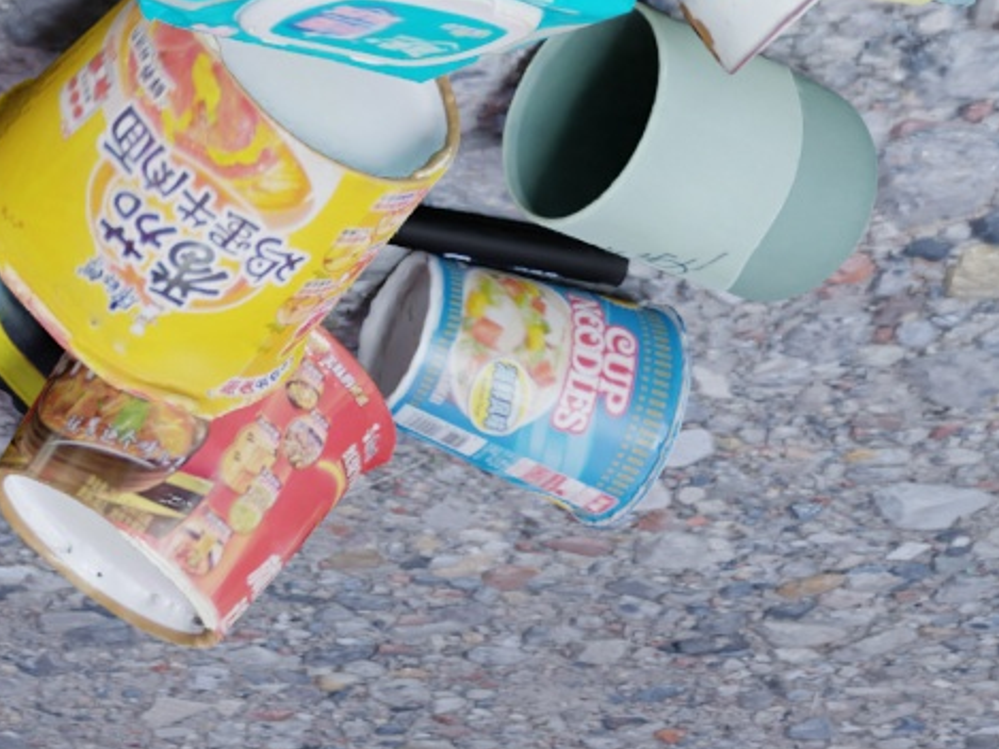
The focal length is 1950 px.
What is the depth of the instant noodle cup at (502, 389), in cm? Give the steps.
Edge pixels: (361, 326), (679, 431)
Physical size ≈ 13.6 cm
Apparent size = √((679 − 361)² + (431 − 326)²) = 335 px
Distance = focal length × physical size / apparent size = 1950 × 13.6 / 335 = 79.2 cm
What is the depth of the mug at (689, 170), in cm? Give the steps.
Edge pixels: (516, 87), (867, 227)
Physical size ≈ 13.3 cm
Apparent size = √((867 − 516)² + (227 − 87)²) = 378 px
Distance = focal length × physical size / apparent size = 1950 × 13.3 / 378 = 68.6 cm
